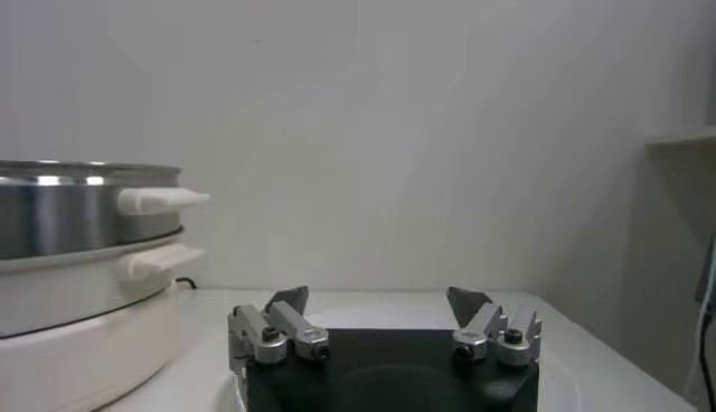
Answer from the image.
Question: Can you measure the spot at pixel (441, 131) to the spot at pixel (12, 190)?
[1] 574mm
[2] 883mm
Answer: [1] 574mm

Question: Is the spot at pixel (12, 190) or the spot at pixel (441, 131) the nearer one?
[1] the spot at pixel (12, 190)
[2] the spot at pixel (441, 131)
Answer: [1] the spot at pixel (12, 190)

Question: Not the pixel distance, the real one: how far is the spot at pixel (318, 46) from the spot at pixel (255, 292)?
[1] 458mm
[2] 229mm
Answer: [1] 458mm

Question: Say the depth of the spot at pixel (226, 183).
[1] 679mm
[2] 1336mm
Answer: [1] 679mm

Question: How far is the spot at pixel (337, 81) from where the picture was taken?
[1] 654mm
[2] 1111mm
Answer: [1] 654mm

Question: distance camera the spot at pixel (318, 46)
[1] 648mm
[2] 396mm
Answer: [1] 648mm

